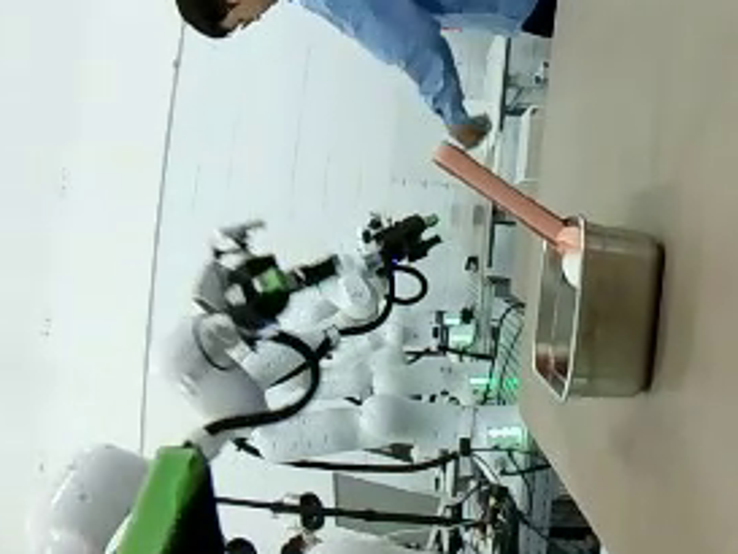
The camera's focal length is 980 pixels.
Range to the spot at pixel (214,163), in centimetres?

Approximately 491.3 centimetres

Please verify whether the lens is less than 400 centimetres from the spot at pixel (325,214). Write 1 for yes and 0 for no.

0

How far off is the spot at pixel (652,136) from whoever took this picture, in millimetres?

Approximately 684 millimetres

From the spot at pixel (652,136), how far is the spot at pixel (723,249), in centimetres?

Approximately 20.6 centimetres

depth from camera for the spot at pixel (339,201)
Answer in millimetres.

Approximately 5013 millimetres

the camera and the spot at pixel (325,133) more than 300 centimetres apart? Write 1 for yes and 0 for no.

1

